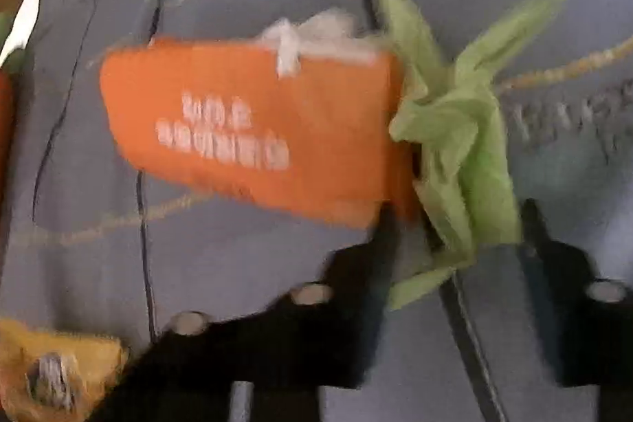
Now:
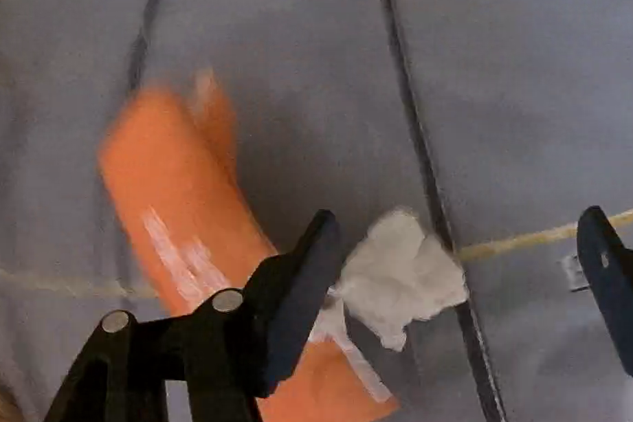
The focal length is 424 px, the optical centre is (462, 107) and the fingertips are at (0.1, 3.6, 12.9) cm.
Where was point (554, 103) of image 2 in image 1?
out of view
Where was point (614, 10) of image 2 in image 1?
out of view
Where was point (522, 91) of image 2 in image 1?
out of view
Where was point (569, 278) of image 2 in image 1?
[522, 130]
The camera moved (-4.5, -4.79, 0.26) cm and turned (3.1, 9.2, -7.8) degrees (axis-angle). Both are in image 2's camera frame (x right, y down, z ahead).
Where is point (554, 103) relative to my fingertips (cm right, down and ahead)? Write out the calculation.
Same point in image 1: out of view, so can't triangulate
Estimated depth ≈ 18.5 cm
Right of the camera = (x - centre x) × depth / focal length = (554 - 462) × 18.5 / 424 = 4.0 cm
Down from the camera = (y - centre y) × depth / focal length = (103 - 107) × 18.5 / 424 = -0.2 cm
Offset = (right, down, depth) - fingertips = (4.0, -0.2, 18.5) - (0.1, 3.6, 12.9) = (3.9, -3.8, 5.6) cm
If I closed now, would that point be between the fingertips? no
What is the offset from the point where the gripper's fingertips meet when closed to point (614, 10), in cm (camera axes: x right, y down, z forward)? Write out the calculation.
Same point in image 1: out of view, so can't triangulate
Estimated depth ≈ 21.0 cm
Right of the camera ≈ 8.1 cm
Down from the camera ≈ -5.2 cm
Offset = (right, down, depth) - fingertips = (8.1, -5.2, 21.0) - (0.1, 3.6, 12.9) = (8.0, -8.8, 8.1) cm
If I closed now, would that point be between the fingertips? no
